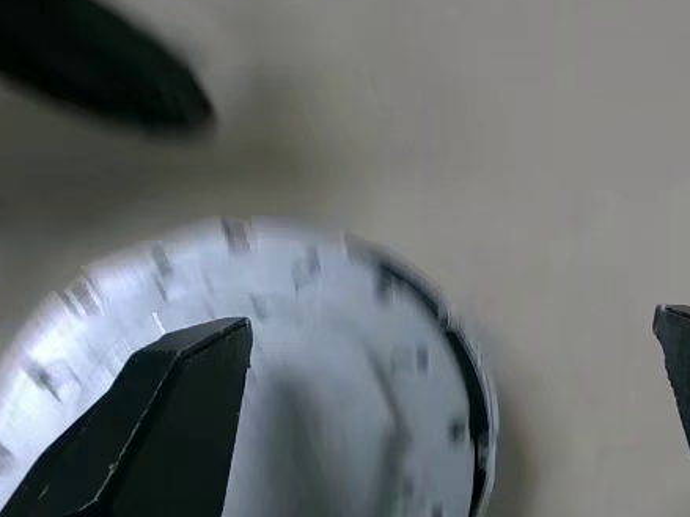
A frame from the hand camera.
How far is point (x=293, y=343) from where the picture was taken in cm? 12.7 centimeters.
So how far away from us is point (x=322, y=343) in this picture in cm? 12.6 centimeters.
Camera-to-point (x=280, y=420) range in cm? 12.0 centimeters.
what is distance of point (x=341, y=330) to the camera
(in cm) 12.7 centimeters.
